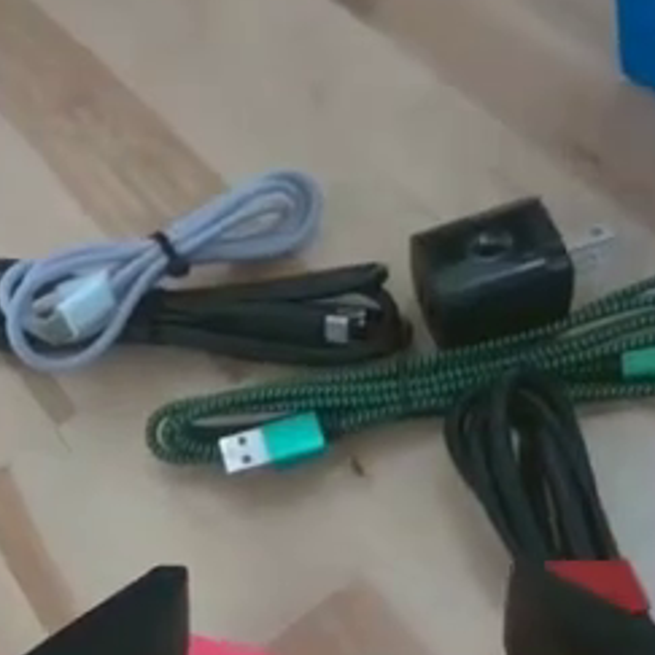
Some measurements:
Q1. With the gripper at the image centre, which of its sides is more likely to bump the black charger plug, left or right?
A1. right

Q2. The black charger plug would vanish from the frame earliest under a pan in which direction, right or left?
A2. left

